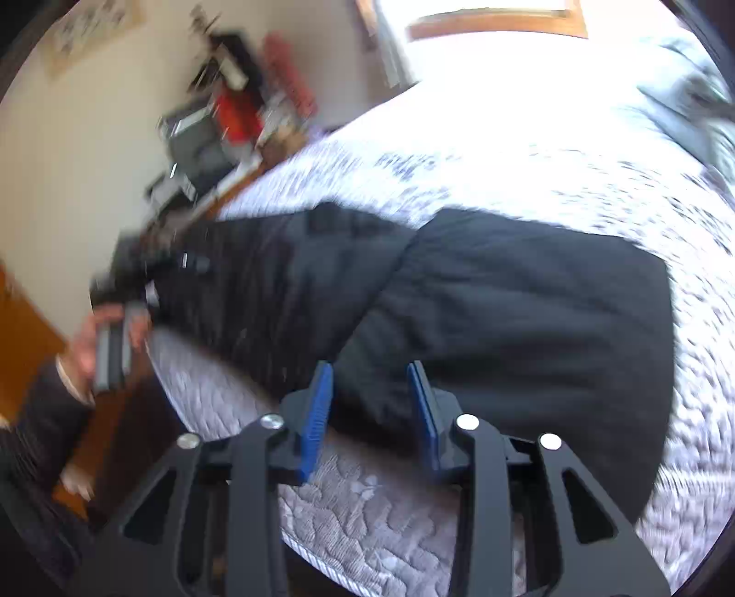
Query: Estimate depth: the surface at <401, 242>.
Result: 26.2 centimetres or so.
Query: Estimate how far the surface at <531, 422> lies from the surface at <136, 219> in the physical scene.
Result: The distance is about 231.8 centimetres.
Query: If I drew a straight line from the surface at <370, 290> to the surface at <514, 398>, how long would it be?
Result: They're about 14.2 centimetres apart.
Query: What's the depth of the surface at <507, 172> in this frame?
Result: Its depth is about 40.3 centimetres.
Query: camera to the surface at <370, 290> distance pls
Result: About 23.6 centimetres.
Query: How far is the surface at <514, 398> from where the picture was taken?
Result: 14.0 centimetres or so.
